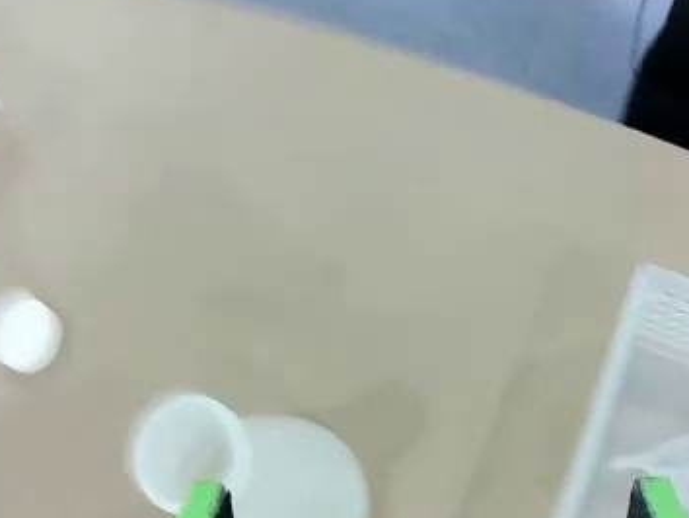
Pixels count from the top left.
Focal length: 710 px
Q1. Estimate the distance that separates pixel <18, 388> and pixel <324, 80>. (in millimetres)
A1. Best guess: 329 millimetres.

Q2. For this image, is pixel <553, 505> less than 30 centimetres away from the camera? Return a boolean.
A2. false

